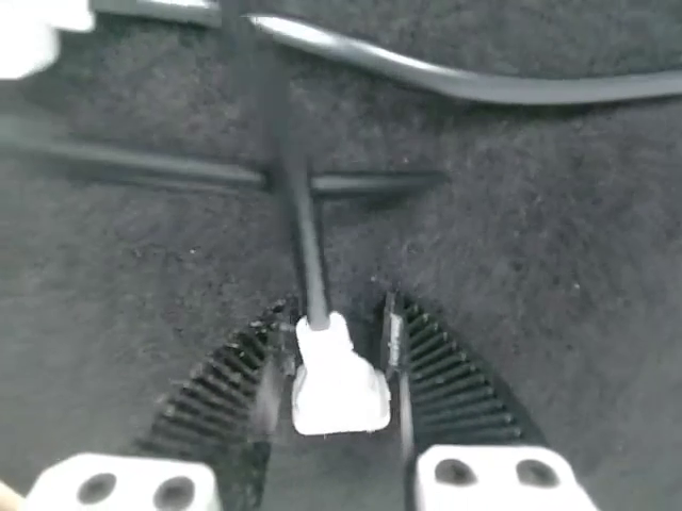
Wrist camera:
[request] Roughly how much farther back than the small white plug at (336, 385) is the surface at (675, 343)?
[reply] 2.4 cm.
[request] How far away from the viewer does the surface at (575, 254) sit?
[reply] 12.5 cm.
[request] Between the surface at (232, 35) and the surface at (203, 296), how far is it?
[reply] 6.1 cm.
[request] Give an estimate of the distance between the small white plug at (336, 385) and the surface at (254, 358).
[reply] 2.1 cm.
[request] Find which of the surface at (30, 368) and the surface at (232, 35) lies farther from the camera.
[reply] The surface at (30, 368).
[request] The surface at (48, 341) from the surface at (675, 343), distance?
[reply] 16.9 cm.
